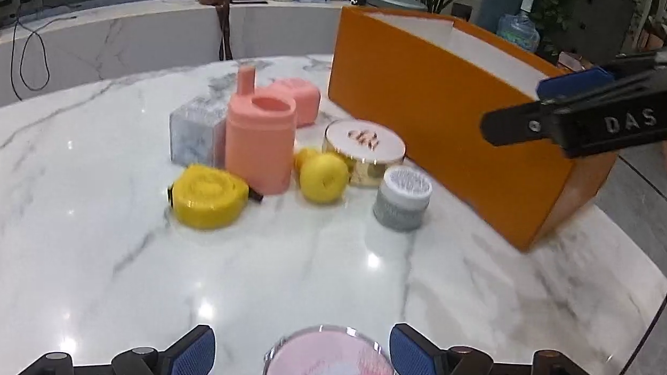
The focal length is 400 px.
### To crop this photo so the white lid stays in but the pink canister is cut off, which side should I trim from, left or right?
left

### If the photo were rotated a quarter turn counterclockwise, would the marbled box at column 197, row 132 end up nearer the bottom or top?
bottom

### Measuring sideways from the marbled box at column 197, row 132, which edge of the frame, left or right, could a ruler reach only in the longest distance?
right

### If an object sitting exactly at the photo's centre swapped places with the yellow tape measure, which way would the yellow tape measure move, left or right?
right

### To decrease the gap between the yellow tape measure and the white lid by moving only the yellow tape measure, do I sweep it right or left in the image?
right

